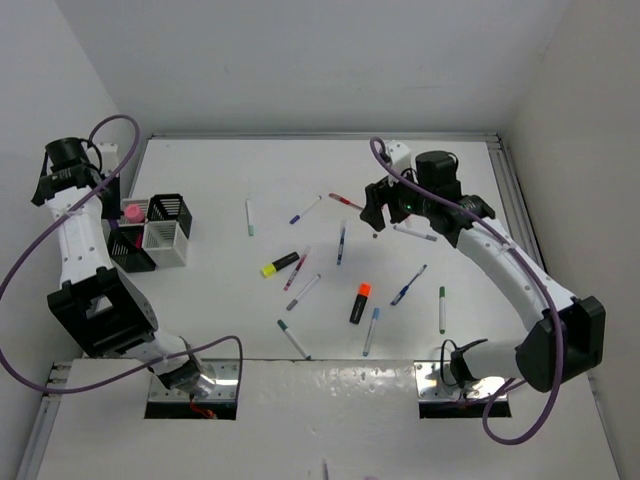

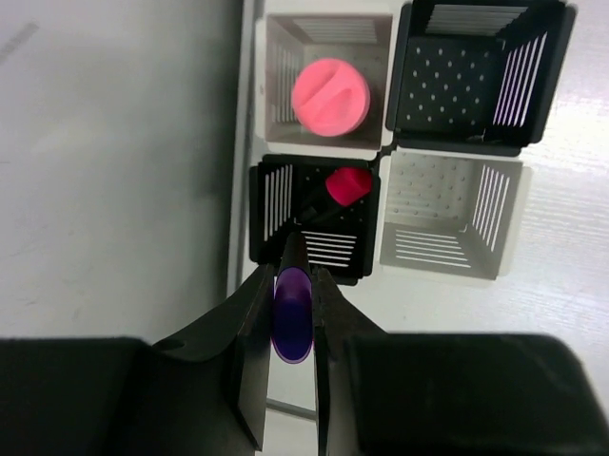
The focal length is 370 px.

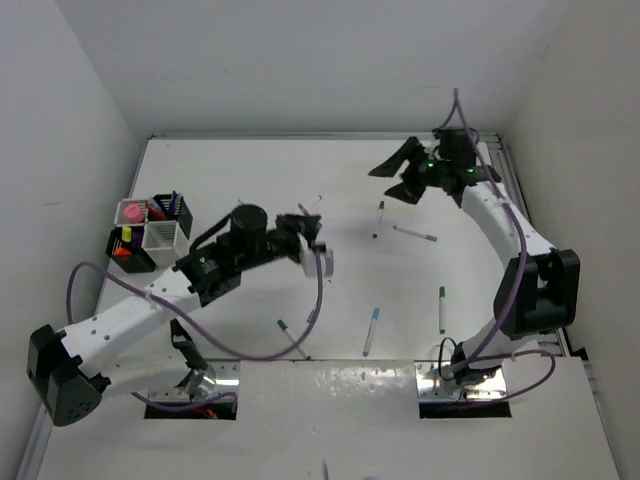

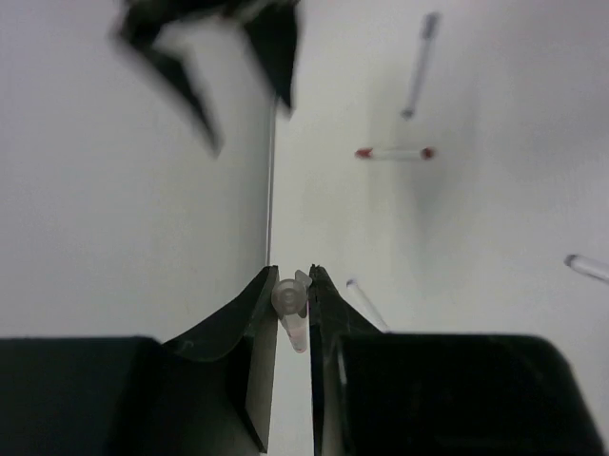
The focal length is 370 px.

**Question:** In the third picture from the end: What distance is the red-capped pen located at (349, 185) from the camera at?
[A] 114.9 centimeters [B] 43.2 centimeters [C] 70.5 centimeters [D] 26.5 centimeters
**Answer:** D

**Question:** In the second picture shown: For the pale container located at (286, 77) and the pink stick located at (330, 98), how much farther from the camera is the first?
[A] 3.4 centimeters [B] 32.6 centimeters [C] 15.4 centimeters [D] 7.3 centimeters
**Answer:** D

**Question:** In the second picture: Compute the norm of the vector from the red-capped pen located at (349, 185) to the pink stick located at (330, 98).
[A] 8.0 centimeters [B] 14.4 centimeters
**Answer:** A

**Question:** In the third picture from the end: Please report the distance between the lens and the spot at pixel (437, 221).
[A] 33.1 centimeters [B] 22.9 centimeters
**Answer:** A

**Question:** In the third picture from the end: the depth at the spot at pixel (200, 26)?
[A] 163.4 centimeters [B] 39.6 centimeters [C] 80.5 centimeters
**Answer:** B

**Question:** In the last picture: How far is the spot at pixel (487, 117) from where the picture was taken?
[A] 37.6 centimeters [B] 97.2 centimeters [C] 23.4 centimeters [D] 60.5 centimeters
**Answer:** A

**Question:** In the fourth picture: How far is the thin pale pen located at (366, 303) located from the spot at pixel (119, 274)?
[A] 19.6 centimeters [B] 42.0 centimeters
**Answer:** B

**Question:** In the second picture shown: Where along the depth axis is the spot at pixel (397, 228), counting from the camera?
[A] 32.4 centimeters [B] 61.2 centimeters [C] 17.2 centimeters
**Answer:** A

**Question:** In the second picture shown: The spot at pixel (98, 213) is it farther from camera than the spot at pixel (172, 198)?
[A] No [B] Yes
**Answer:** A

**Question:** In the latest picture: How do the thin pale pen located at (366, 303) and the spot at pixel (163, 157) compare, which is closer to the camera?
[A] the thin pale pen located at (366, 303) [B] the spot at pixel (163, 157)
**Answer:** A

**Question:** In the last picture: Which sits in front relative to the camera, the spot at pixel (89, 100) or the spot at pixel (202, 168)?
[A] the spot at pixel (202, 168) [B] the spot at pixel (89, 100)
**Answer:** B

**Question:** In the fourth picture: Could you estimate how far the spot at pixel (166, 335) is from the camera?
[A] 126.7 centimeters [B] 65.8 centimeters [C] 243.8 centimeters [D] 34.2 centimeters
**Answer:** B

